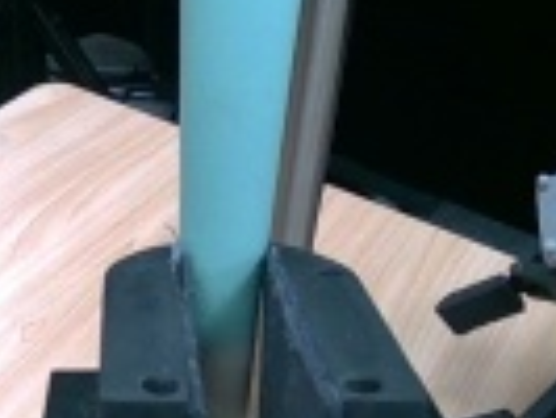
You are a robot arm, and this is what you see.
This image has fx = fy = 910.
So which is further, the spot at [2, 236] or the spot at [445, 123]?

spot at [445, 123]

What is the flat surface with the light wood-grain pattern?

A table top

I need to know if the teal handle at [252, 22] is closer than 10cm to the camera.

Yes

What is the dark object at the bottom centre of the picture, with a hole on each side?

The gripper's jaws

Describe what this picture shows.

A dark gripper is around a smooth teal cylindrical object, with a grey pole behind it and a light wood-grain table in a dark setting.

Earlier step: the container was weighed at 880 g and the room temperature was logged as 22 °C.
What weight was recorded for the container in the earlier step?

The container was recorded at 880 g.

